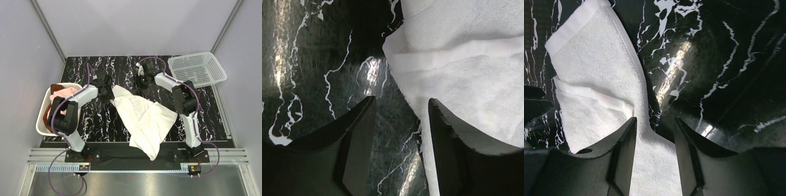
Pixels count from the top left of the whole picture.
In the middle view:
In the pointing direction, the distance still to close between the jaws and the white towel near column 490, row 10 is 6.9 cm.
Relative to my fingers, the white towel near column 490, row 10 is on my right.
